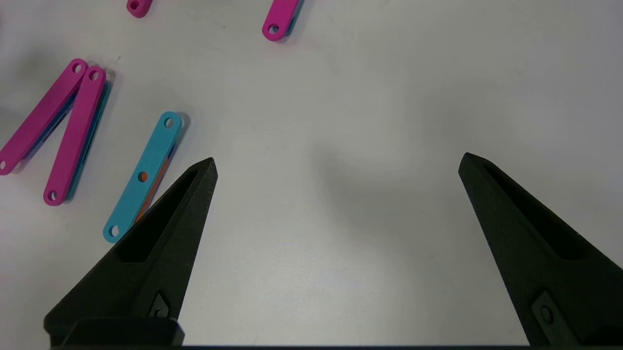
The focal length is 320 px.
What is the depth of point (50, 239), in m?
0.281
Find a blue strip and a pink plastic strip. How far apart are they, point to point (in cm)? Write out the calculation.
Blue strip: at (163, 139), depth ≈ 26.2 cm
Pink plastic strip: at (91, 86), depth ≈ 27.9 cm
Difference in the image plane ≈ 8.8 cm
Depth difference = 27.9 - 26.2 = 1.7 cm
Total distance = √(difference in the image plane² + depth difference²) = √(8.8² + 1.7²) = 9.0 cm
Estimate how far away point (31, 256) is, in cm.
28.2
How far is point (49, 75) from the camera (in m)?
0.303
